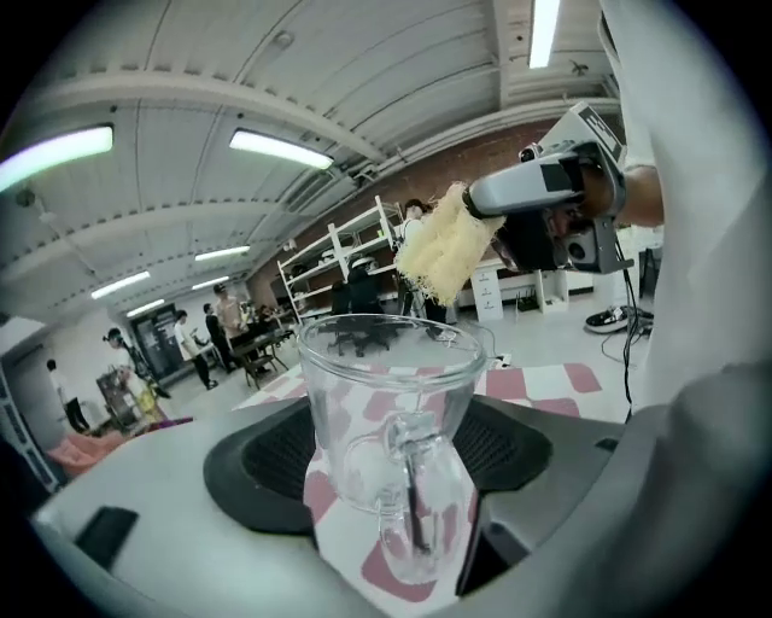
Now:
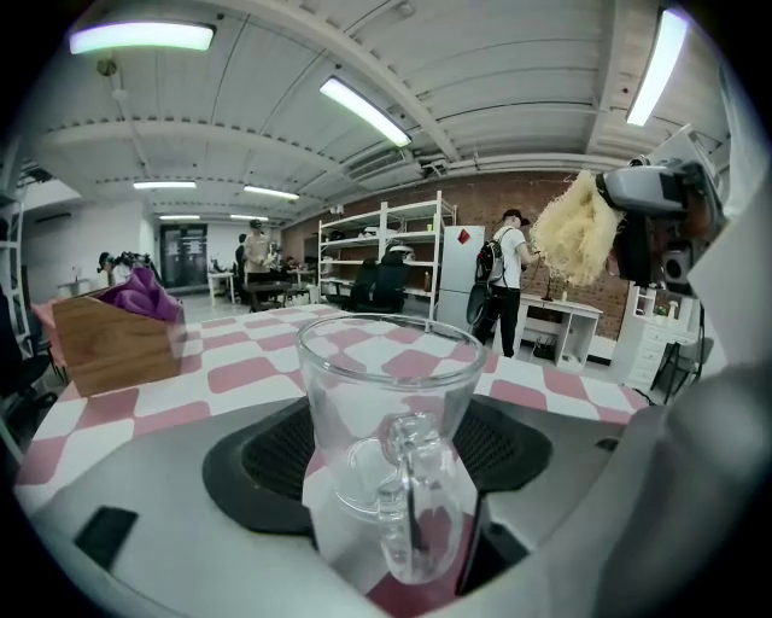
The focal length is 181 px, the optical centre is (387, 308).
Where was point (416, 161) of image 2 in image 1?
[346, 174]
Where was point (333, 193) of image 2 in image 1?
[280, 231]
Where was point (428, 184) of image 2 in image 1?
[365, 191]
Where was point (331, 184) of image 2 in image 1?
[275, 223]
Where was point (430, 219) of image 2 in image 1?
[377, 224]
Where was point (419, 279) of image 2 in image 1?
[389, 283]
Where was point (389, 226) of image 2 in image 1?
[343, 244]
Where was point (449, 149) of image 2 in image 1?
[372, 152]
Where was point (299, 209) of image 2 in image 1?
[255, 256]
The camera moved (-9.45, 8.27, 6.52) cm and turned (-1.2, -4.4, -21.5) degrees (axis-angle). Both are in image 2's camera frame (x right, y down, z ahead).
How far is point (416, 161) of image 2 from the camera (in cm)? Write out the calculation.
In image 1: (346, 174)
Lens distortion: too large to triangulate
Estimated depth ~ 240.5 cm
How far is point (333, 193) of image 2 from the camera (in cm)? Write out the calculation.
In image 1: (280, 231)
Lens distortion: too large to triangulate
Estimated depth ~ 420.6 cm
